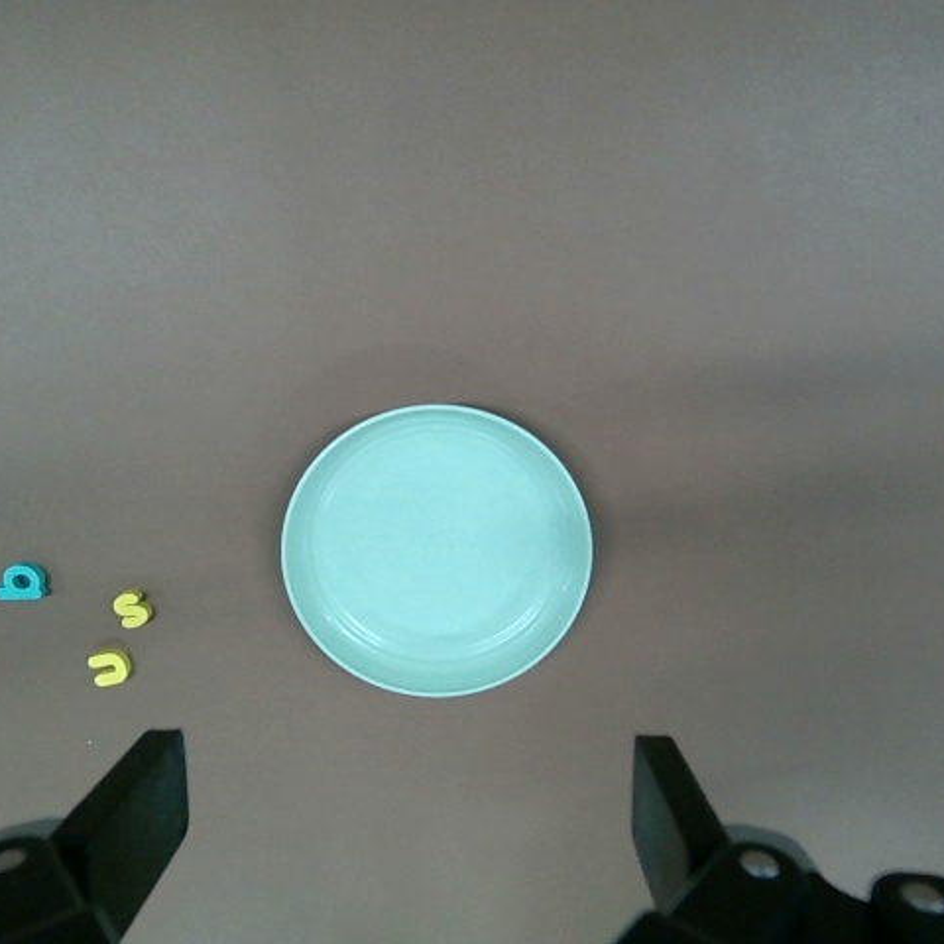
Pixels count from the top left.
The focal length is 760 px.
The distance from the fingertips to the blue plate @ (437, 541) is 34.2 centimetres.
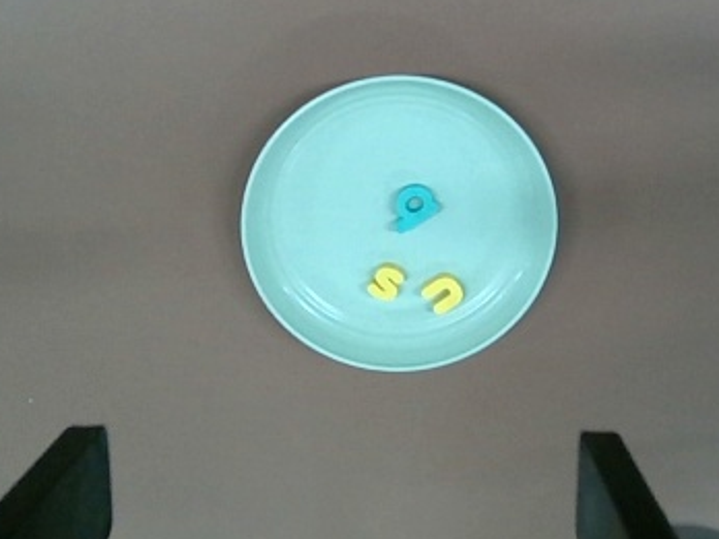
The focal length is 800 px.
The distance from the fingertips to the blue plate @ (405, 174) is 35.2 centimetres.
